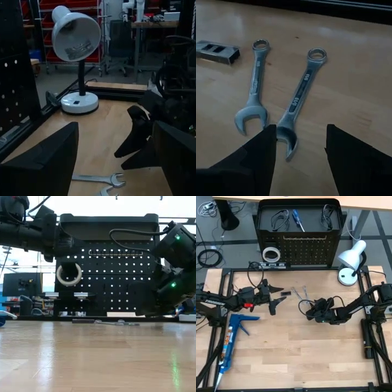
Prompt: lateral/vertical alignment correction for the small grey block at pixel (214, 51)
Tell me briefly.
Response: That's 9.9 cm left and 3.3 cm up.

